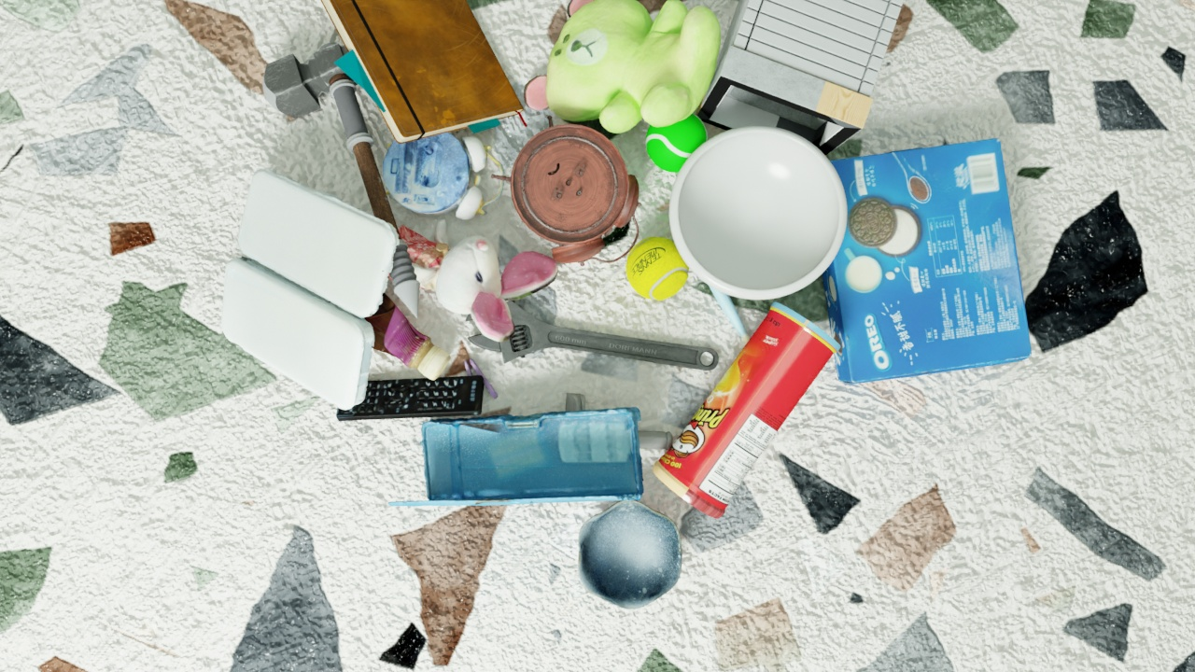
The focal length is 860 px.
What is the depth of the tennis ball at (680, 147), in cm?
89.7
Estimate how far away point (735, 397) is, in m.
0.831
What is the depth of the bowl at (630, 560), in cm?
89.0
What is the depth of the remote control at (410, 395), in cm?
88.9
